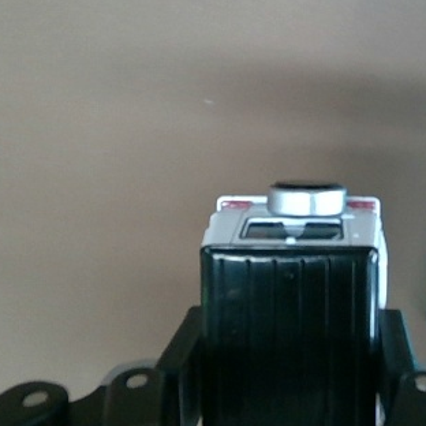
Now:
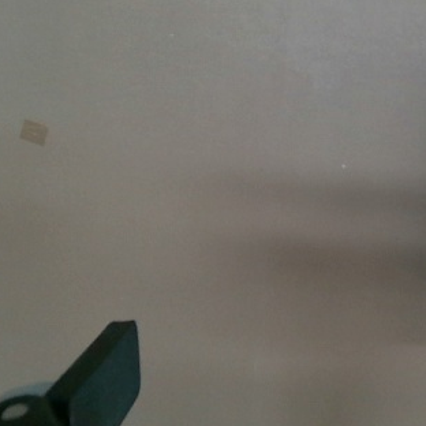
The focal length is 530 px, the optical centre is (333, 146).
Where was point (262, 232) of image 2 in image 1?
[80, 199]
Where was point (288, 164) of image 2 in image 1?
[116, 95]
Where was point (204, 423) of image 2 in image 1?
out of view
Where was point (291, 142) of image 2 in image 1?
[119, 60]
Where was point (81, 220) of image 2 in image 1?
out of view
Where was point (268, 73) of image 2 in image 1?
out of view
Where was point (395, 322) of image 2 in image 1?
hidden
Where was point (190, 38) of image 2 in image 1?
out of view
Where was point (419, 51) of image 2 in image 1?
out of view
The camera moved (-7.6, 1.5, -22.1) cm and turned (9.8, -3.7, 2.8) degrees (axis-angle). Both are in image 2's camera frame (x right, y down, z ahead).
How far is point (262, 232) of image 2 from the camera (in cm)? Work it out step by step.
In image 1: (80, 199)
Lens distortion: small
Without the rotation = (80, 199) rotated by (-9.8, 3.7, -2.8) degrees = (118, 302)
Disparity in x = 118 − 262 = -144 px
Pixels from centre = 118 − 333 = -215 px
Depth = (focal length × move right − pixels from centre × move ahead) ÷ disparity = (530 × (-7.6) − (-215) × (-22.1)) ÷ (-144) = (-4028 − 4751.5) ÷ (-144) = -8779.5 ÷ (-144) = 61.0 cm
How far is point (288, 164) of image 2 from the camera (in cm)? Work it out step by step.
In image 1: (116, 95)
Lens distortion: small
Without the rotation = (116, 95) rotated by (-9.8, 3.7, -2.8) degrees = (155, 196)
Disparity in x = 155 − 288 = -133 px
Pixels from centre = 155 − 333 = -178 px
Depth = (focal length × move right − pixels from centre × move ahead) ÷ disparity = (530 × (-7.6) − (-178) × (-22.1)) ÷ (-133) = (-4028 − 3933.8) ÷ (-133) = -7961.8 ÷ (-133) = 59.9 cm
